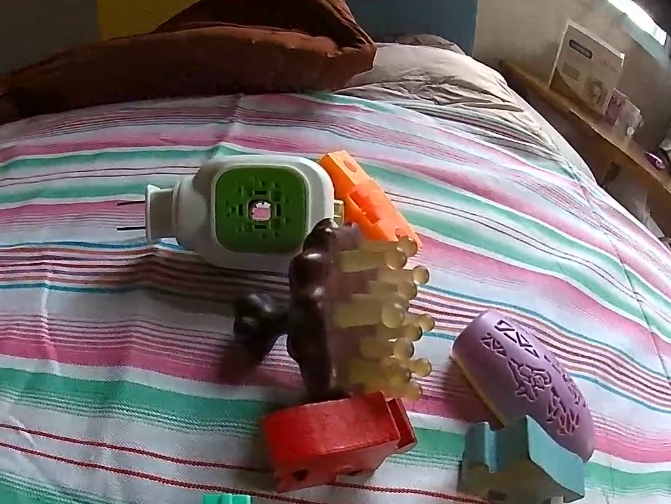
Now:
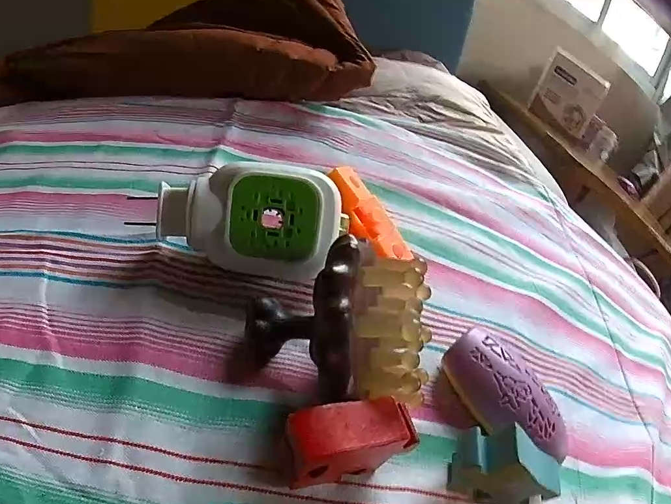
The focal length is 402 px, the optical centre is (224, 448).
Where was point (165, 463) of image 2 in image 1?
[153, 465]
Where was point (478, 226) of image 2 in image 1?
[495, 205]
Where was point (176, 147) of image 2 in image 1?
[177, 148]
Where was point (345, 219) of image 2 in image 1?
[339, 205]
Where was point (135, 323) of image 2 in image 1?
[128, 327]
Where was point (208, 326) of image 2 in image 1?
[201, 325]
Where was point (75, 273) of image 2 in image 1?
[74, 281]
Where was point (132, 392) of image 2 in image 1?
[122, 396]
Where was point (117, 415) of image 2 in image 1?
[108, 419]
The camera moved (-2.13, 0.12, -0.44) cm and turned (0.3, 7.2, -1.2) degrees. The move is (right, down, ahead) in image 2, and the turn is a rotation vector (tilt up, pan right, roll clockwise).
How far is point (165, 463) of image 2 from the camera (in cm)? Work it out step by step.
Match in image 1: (153, 465)
Lens distortion: small
Corrected for the turn = (153, 465) rotated by (-0.3, -7.2, 1.2) degrees = (99, 466)
Shift in x = 99 - 165 = -66 px
Pixels from centre = 99 - 224 = -125 px
Depth = (focal length × move right - pixels from centre × move ahead) / shift = (402 × (-2.13) - (-125) × (-0.44)) / (-66) = (-856.26 - 55) / (-66) = -911.26 / (-66) = 13.8 cm
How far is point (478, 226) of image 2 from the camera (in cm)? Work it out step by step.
Match in image 1: (495, 205)
Lens distortion: too large to triangulate
Estimated depth ≈ 21.5 cm
